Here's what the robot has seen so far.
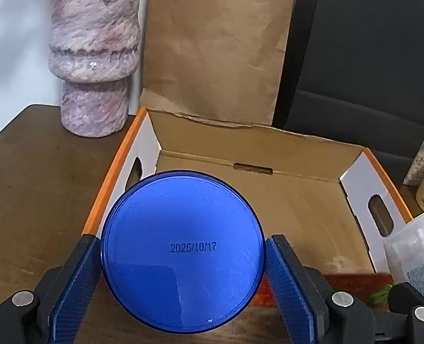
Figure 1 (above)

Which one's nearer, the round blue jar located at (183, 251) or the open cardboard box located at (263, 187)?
the round blue jar
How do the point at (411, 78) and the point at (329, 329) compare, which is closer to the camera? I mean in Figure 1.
the point at (329, 329)
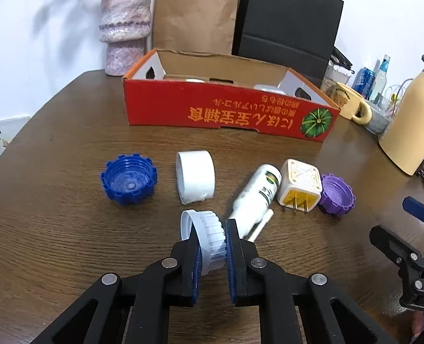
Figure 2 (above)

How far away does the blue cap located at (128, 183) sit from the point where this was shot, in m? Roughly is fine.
0.18 meters
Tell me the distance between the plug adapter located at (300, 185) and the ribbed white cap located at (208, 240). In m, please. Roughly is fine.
0.12 meters
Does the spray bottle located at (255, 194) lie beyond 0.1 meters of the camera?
yes
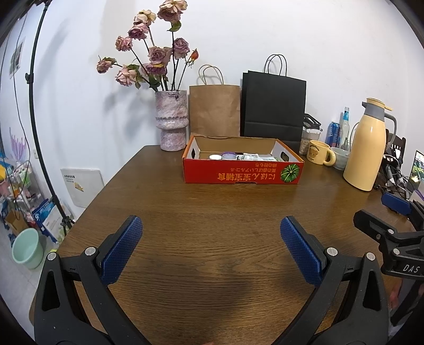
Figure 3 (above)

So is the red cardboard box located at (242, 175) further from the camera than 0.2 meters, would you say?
yes
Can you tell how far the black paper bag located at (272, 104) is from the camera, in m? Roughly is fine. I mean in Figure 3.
0.55 meters
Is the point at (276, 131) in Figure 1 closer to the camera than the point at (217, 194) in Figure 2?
no
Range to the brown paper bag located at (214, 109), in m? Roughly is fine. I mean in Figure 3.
0.61 meters
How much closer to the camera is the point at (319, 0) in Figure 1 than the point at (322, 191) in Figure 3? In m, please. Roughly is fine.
0.08 meters
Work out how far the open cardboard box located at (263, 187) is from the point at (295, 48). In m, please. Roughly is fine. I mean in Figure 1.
0.19 meters
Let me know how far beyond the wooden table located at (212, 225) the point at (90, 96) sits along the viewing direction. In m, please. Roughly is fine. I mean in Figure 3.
0.32 meters
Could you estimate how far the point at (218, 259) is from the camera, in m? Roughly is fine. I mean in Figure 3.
0.22 meters
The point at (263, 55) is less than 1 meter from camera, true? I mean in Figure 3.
yes
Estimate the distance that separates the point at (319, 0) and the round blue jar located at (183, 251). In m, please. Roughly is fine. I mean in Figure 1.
0.34 meters
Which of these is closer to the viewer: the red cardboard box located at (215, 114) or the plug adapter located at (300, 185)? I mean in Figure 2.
the plug adapter
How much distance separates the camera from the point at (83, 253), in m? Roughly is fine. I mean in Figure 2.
0.13 meters
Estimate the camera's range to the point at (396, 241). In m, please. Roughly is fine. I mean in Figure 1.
0.14 meters
